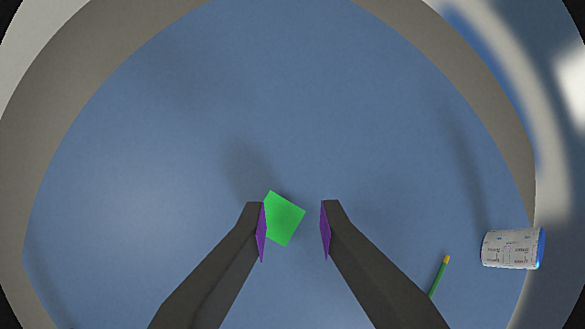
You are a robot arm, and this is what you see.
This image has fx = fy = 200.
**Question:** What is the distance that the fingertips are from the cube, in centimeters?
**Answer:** Approximately 3.3 cm.

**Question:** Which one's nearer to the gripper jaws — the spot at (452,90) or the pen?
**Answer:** The pen.

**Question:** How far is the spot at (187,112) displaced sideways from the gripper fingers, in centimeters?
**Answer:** 10.8 cm to the left.

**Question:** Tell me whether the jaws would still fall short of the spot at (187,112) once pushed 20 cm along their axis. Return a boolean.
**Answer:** False

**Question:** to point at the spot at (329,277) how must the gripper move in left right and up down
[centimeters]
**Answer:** 3.6 cm to the right; 9.3 cm down.

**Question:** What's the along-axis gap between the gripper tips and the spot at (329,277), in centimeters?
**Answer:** Approximately 2.0 cm.

